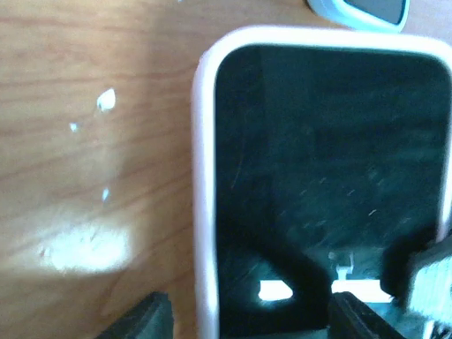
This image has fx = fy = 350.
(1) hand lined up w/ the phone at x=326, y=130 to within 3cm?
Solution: No
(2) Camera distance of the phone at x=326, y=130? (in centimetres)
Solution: 8.7cm
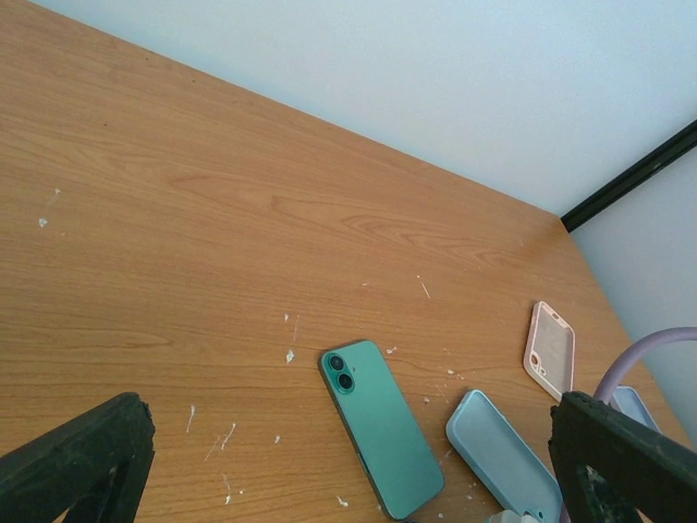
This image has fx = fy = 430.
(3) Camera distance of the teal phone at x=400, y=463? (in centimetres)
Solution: 36.1cm
